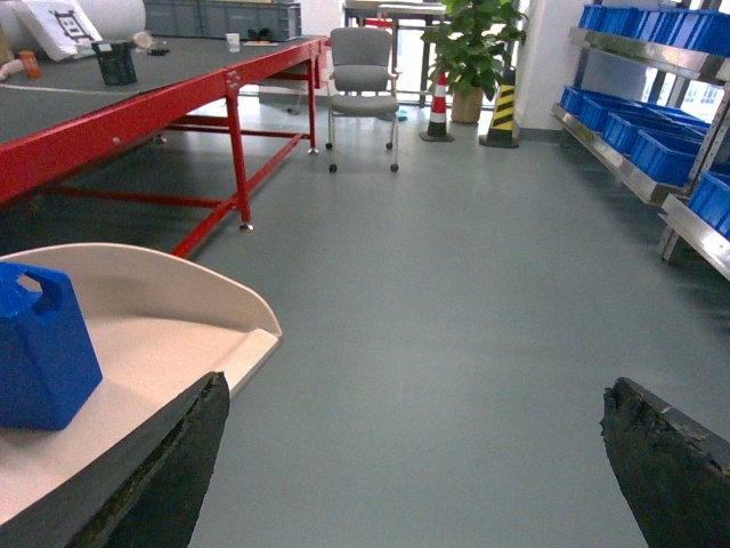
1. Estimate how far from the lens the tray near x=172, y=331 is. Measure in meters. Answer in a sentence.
The camera sees the tray near x=172, y=331 at a depth of 0.324 m.
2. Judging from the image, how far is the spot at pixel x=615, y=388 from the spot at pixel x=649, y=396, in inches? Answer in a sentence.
The segment joining the spot at pixel x=615, y=388 and the spot at pixel x=649, y=396 has a length of 0.3 in.
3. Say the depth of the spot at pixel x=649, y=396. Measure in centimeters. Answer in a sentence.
In camera coordinates, the spot at pixel x=649, y=396 has a depth of 8.8 cm.
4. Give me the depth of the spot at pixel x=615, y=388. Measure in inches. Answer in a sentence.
The camera sees the spot at pixel x=615, y=388 at a depth of 3.8 in.
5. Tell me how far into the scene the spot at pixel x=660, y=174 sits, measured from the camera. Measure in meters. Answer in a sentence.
The spot at pixel x=660, y=174 lies at roughly 2.215 m from the camera.
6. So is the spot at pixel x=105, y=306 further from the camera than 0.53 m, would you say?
no
